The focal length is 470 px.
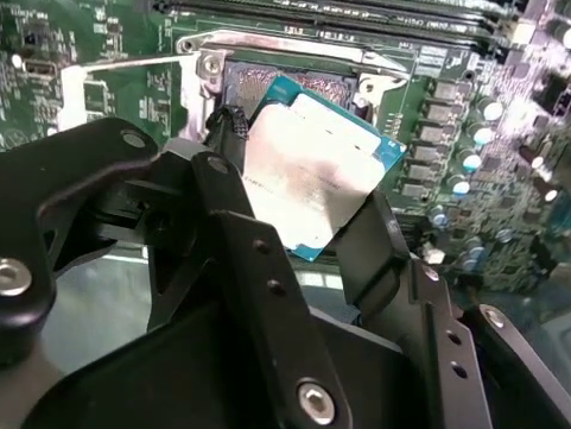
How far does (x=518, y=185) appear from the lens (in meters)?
0.24

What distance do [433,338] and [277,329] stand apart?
3.9 cm

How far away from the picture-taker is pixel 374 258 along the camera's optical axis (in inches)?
5.46

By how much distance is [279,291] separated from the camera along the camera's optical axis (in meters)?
0.08

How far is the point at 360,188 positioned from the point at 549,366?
0.463 feet

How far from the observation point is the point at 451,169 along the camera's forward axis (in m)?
0.24

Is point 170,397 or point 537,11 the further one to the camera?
point 537,11

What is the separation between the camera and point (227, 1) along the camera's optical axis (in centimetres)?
19.1

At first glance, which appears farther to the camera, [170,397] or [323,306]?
[323,306]

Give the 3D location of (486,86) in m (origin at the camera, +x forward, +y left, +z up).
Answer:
(0.215, -0.091, 0.058)

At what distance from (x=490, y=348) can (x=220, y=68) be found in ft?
0.50

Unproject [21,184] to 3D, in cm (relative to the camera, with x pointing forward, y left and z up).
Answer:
(7.8, 4.5, 0.5)

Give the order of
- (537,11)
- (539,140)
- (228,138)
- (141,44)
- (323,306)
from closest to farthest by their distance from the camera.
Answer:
(228,138), (537,11), (141,44), (539,140), (323,306)

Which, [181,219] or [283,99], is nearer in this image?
[181,219]

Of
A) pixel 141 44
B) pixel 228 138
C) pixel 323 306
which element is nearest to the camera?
pixel 228 138

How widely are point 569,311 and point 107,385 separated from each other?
233 mm

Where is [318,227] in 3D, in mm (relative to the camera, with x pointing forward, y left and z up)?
(162, -11, -4)

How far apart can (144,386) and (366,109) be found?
181 millimetres

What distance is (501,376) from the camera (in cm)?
10.8

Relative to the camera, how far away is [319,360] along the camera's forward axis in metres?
0.07

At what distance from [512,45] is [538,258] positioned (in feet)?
0.42

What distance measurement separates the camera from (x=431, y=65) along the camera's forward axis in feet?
0.69

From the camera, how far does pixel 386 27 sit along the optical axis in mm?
197
